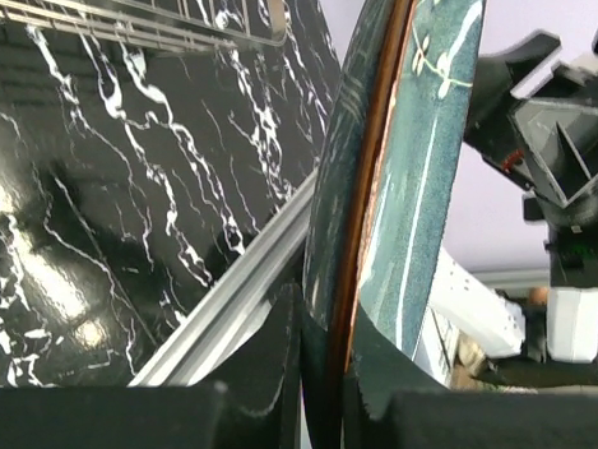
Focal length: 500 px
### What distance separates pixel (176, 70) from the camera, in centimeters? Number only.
45.7

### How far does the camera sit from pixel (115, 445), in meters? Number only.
0.033

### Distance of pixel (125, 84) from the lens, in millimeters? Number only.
406

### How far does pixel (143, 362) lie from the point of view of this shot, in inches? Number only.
15.4

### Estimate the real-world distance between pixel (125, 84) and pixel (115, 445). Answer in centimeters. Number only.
41.4

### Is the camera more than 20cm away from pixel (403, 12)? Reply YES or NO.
NO

